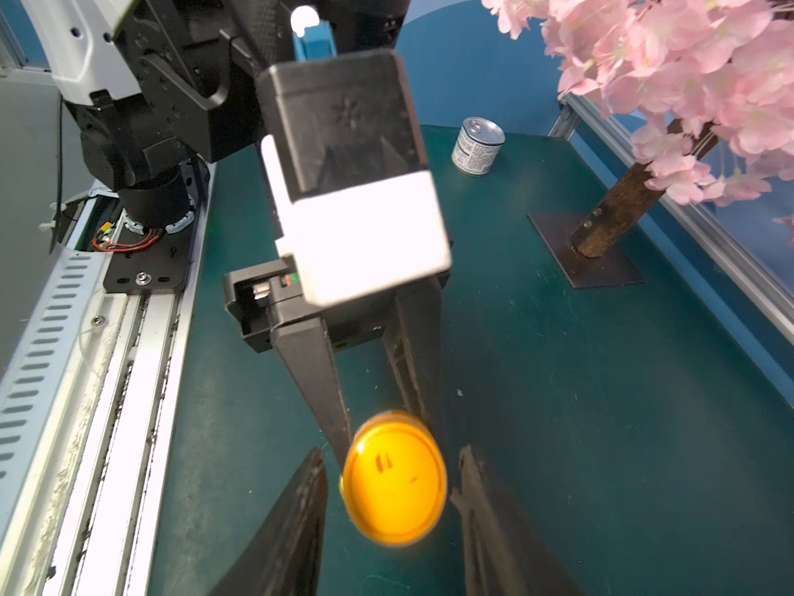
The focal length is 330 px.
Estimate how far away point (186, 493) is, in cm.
25.7
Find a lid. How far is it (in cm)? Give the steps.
Pixel: (392, 478)
Edge pixels: (342, 497), (443, 461)
Apparent span = √((443 - 342)² + (497 - 461)²) = 107 px
Actual span ≈ 3.3 cm
Distance = focal length × actual span / apparent span = 330 × 3.3 / 107 = 10.2 cm
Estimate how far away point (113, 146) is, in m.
0.292
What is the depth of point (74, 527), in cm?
23.4
